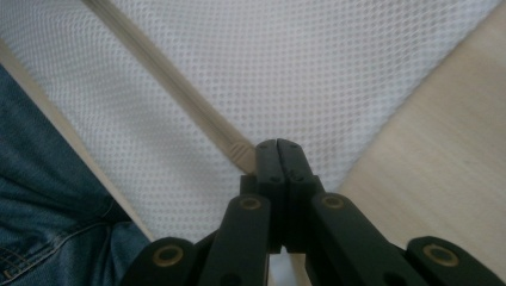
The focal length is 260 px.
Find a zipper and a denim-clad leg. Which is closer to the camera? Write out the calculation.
Zipper: at (234, 145), depth ≈ 12.9 cm
Denim-clad leg: at (73, 241), depth ≈ 21.8 cm
Compare the depths: 12.9 < 21.8
Answer: zipper
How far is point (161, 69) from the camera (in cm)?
15.0
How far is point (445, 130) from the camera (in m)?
0.126
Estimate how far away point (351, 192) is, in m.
0.130
